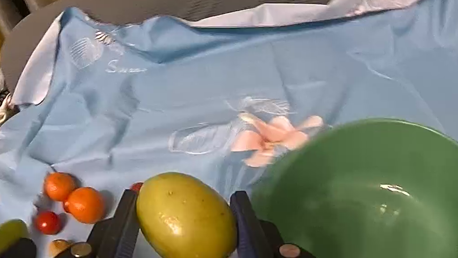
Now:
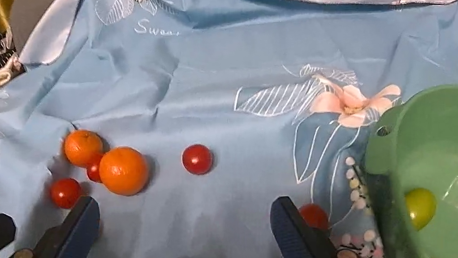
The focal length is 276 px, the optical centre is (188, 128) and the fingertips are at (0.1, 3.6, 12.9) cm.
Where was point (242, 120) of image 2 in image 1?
[179, 158]
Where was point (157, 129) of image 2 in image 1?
[114, 169]
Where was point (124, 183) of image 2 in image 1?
[85, 216]
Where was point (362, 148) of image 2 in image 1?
[266, 185]
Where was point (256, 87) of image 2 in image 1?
[190, 129]
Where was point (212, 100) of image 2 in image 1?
[154, 143]
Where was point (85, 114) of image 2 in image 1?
[61, 157]
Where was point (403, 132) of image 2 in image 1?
[311, 167]
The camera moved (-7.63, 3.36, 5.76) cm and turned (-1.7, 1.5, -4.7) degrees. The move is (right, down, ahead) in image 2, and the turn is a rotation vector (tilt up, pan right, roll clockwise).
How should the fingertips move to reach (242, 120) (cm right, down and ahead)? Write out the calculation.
In image 1: (179, 158)
Lens distortion: small
Corrected for the turn = (179, 158) rotated by (1.7, -1.5, 4.7) degrees = (170, 149)
Shift in x = 170 - 242 = -72 px
Pixels from centre = 170 - 188 = -18 px
Depth = (focal length · move right - pixels from centre · move ahead) / shift = (276 · (-7.63) - (-18) · 5.76) / (-72) = (-2105.88 - (-103.68)) / (-72) = -2002.2 / (-72) = 27.8 cm
Right of the camera = (x - centre x) · depth / focal length = (242 - 188) · 27.8 / 276 = 5.4 cm
Down from the camera = (y - centre y) · depth / focal length = (120 - 128) · 27.8 / 276 = -0.8 cm
From the fingertips = (right, down, depth) - fingertips = (5.4, -0.8, 27.8) - (0.1, 3.6, 12.9) = (5.3, -4.4, 14.9) cm
Would the fingertips close on that exact spot? no
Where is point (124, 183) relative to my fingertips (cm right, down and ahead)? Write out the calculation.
In image 1: (85, 216)
Lens distortion: too large to triangulate
Estimated depth ≈ 23.0 cm
Right of the camera ≈ -5.6 cm
Down from the camera ≈ 4.7 cm
From the fingertips = (right, down, depth) - fingertips = (-5.6, 4.7, 23.0) - (0.1, 3.6, 12.9) = (-5.7, 1.1, 10.1) cm
Would the fingertips close on that exact spot? no
